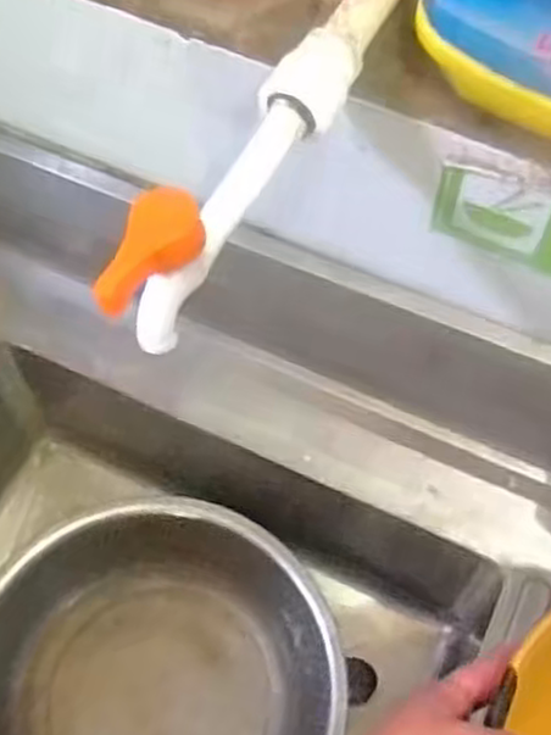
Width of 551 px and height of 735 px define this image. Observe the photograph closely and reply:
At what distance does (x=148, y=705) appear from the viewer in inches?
34.08

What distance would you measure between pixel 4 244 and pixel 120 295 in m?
0.50

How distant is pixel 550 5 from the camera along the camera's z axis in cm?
40.3

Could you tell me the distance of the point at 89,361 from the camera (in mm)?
827

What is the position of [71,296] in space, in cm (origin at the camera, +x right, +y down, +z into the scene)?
(-18.7, -6.3, 81.2)

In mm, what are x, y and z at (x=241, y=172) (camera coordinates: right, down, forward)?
(-18, -99, 457)

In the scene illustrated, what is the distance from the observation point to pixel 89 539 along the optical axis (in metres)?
0.86

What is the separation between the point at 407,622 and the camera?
901 millimetres

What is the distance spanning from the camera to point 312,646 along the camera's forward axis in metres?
0.83

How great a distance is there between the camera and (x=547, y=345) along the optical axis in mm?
636

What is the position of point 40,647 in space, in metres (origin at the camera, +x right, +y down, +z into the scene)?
(-0.231, 0.276, 0.864)

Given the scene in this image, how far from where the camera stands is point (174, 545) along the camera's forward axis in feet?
3.08

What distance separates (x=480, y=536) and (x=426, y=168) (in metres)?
0.31

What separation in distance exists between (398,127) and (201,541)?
54.7 cm

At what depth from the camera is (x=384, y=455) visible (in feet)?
2.48
